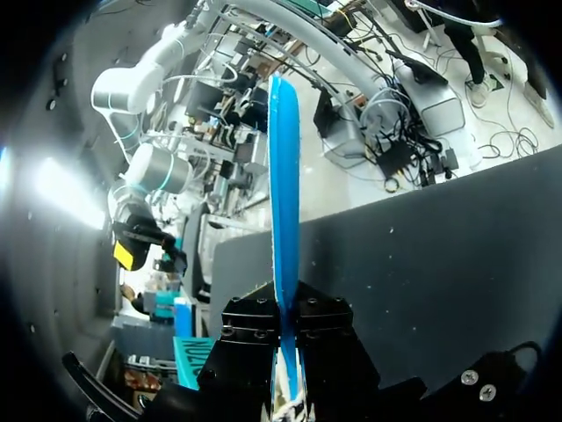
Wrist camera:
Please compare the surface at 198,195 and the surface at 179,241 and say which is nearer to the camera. the surface at 179,241
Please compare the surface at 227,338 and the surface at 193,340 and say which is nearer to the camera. the surface at 227,338
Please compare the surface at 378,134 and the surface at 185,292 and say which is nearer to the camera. the surface at 378,134
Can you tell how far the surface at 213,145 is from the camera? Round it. roughly 2.0 metres
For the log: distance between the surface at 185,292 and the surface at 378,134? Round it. roughly 1.9 metres
